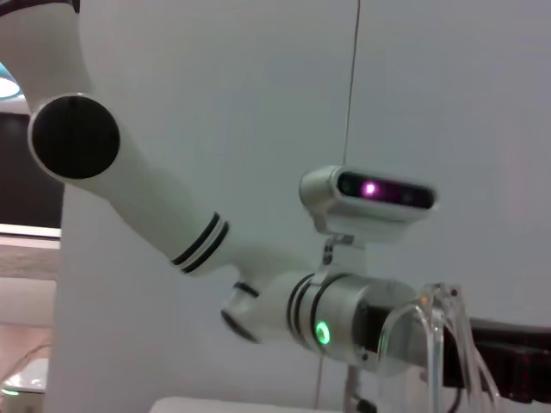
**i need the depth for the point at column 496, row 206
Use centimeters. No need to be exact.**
I'd say 71 cm.

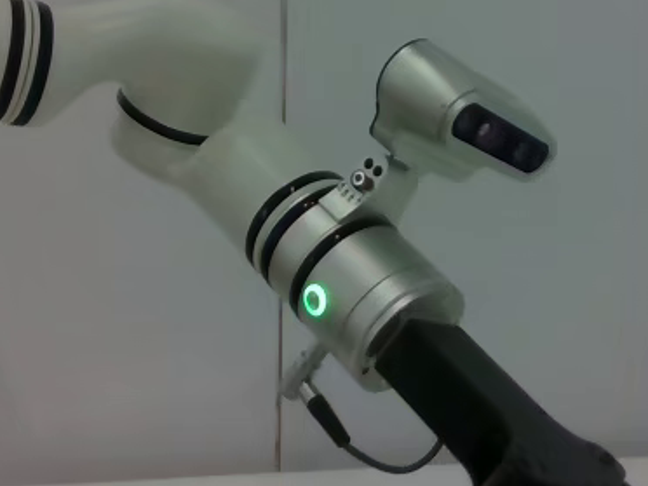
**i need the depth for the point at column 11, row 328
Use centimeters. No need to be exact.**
I'd say 72 cm.

